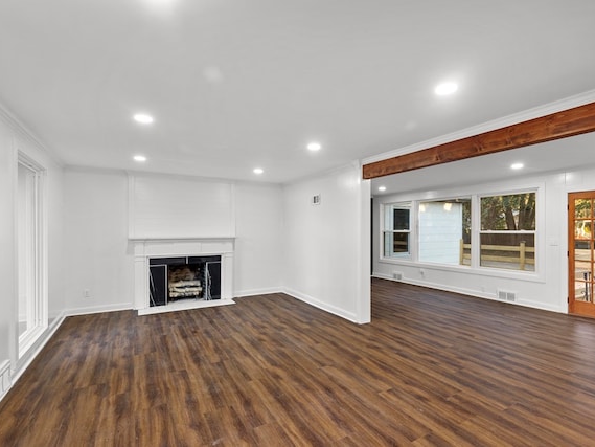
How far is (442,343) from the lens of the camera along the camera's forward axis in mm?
3787

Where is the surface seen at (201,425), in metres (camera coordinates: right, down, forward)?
(-0.68, 1.43, 2.29)

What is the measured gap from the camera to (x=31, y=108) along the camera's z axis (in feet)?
9.19

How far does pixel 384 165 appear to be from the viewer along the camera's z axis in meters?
4.23

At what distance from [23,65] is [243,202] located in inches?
183

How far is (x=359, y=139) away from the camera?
141 inches

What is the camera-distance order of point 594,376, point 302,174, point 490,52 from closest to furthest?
point 490,52
point 594,376
point 302,174

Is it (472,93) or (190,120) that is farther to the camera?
(190,120)

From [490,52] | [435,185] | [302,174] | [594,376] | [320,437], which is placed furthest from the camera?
[435,185]

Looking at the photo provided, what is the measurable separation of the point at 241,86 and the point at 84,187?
4427 mm

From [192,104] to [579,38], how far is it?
2.56 meters

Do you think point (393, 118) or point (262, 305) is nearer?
point (393, 118)

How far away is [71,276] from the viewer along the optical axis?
209 inches

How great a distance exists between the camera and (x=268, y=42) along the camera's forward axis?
1750 millimetres

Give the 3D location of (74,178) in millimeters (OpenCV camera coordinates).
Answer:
(-3623, -734, 5366)

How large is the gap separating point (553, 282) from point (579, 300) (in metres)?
0.43

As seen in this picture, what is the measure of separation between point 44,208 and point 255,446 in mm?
3899

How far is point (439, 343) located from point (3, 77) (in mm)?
4700

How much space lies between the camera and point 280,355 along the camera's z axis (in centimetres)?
354

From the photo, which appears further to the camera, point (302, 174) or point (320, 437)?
point (302, 174)

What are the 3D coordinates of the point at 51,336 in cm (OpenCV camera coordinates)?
(-317, 146, 426)

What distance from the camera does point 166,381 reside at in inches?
117

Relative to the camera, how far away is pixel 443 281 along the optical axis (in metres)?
7.02
